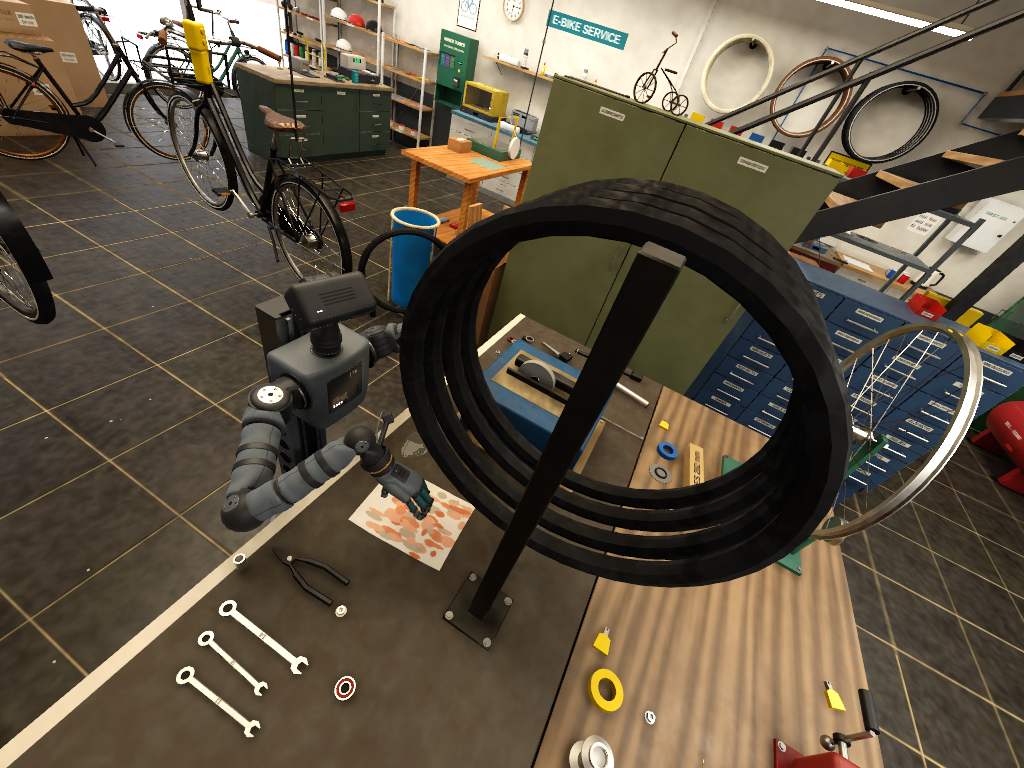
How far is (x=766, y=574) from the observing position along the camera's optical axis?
1167mm

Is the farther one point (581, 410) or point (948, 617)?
point (948, 617)

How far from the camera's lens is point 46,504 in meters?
1.632

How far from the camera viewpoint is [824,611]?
112.4 centimetres

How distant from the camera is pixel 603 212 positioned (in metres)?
0.449

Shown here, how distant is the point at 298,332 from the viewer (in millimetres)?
1088

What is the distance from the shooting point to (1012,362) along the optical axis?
1954 millimetres

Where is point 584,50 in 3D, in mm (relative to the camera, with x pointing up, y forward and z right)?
(4296, 5137, 934)

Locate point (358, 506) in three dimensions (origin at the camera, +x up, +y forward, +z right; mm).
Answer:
(-311, 1013, -390)

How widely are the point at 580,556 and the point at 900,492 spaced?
2.191 feet

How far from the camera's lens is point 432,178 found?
6.008 m

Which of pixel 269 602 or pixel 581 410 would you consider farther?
pixel 269 602

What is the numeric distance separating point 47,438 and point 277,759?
2127 mm

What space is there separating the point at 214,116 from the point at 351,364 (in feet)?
8.014

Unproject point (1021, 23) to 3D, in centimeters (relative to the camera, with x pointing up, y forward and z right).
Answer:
(325.5, 360.0, 460.0)

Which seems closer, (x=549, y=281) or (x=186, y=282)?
(x=549, y=281)

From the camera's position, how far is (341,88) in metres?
5.041

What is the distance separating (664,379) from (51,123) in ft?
18.100

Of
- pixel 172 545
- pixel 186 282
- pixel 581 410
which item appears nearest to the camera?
pixel 581 410

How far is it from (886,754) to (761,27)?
6.165m

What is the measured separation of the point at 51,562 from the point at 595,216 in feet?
7.453

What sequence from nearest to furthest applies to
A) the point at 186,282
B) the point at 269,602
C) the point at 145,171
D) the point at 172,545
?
the point at 269,602
the point at 172,545
the point at 186,282
the point at 145,171

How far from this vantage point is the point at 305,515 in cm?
96.3
